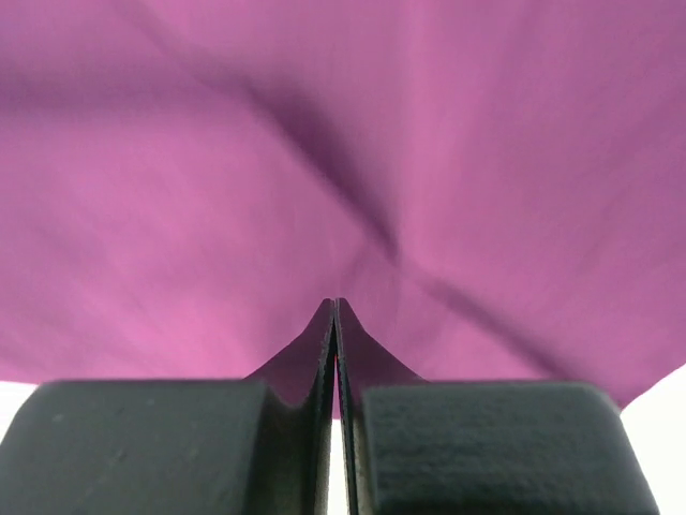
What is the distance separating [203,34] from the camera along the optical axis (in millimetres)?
225

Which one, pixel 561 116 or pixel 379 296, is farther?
pixel 379 296

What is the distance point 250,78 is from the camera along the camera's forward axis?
226 mm

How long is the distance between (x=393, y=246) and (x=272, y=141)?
3.52 inches

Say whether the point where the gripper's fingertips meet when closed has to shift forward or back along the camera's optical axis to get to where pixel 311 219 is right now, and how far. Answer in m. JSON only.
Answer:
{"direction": "forward", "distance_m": 0.088}

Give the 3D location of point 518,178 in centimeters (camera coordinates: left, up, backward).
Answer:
(-9.4, 4.0, -21.5)

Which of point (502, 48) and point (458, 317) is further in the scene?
point (458, 317)

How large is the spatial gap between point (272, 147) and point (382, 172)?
6.3 cm

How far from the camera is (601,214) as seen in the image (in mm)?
212

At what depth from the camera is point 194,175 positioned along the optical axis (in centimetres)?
24.4

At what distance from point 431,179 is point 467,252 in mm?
45

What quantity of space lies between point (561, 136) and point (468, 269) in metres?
0.082

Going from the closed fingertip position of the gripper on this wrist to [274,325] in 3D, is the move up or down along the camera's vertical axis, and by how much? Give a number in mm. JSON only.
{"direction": "down", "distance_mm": 23}

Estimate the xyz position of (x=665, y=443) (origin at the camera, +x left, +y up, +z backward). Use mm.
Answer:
(-186, -107, -233)

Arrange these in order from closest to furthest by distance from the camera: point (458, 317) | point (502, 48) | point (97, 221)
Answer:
point (502, 48)
point (458, 317)
point (97, 221)

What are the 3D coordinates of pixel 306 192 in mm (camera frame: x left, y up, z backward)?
(18, 36, -235)

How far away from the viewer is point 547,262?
0.222 metres

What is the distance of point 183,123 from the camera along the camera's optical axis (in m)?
0.238

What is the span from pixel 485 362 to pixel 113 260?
0.239 m

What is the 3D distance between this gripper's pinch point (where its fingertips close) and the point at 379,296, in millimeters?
95

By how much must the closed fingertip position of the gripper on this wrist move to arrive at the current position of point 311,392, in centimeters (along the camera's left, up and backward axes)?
(0.4, -0.4, 7.4)

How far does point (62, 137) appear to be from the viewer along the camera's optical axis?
0.252 meters

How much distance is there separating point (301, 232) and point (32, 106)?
183 millimetres

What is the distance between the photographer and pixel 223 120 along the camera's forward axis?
233mm

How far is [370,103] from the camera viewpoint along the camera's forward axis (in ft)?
0.717

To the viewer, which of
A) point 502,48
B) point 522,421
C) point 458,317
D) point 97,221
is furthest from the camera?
point 97,221

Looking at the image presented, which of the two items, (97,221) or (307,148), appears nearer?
(307,148)
